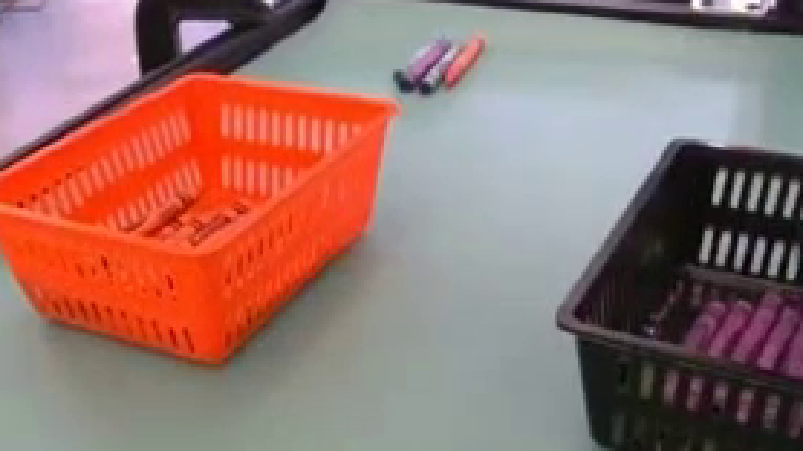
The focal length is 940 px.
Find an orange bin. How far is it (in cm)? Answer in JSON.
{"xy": [183, 218], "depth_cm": 45.7}
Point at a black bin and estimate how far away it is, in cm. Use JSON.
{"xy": [766, 429], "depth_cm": 28.0}
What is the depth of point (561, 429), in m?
0.333
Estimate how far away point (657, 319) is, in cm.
37.2
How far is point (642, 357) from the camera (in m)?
0.279
